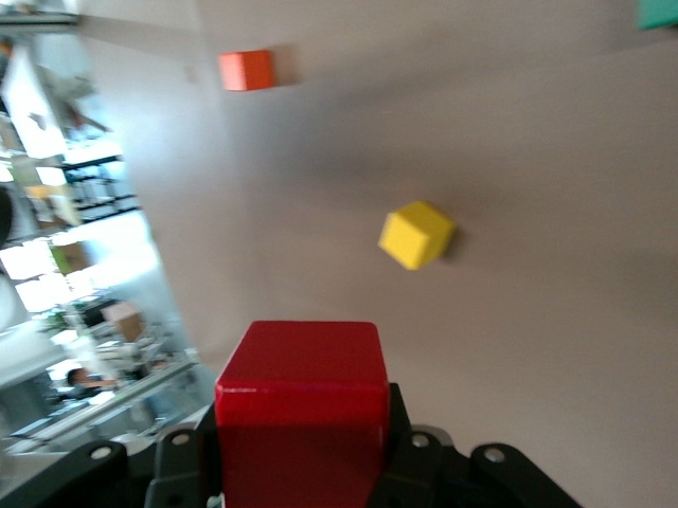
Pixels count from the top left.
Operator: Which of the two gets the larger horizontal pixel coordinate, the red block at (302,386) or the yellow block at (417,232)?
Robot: the yellow block
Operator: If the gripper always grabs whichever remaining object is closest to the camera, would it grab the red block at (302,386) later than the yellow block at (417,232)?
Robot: no
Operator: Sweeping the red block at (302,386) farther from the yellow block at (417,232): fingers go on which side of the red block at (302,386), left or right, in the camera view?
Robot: right
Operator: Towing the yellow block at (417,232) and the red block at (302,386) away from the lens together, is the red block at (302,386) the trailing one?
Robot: yes
